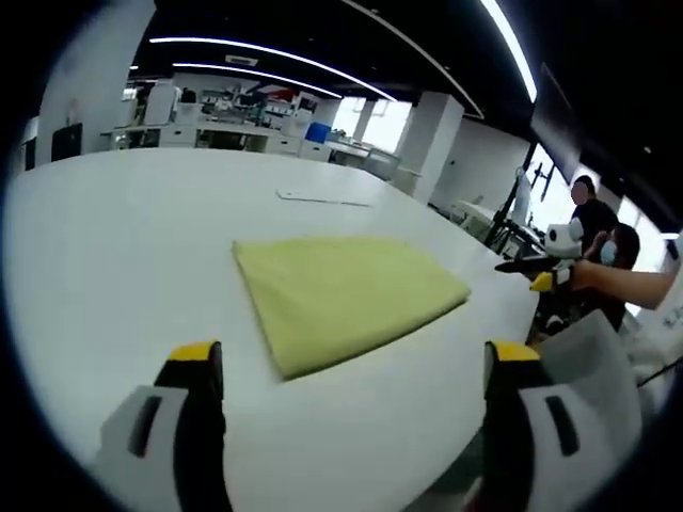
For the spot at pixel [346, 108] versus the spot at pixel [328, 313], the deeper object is the spot at pixel [346, 108].
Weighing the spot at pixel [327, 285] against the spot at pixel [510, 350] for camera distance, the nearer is the spot at pixel [510, 350].
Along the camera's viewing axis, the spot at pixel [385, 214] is 68.1 centimetres out.
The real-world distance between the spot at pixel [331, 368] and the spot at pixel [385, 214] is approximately 54.9 centimetres.
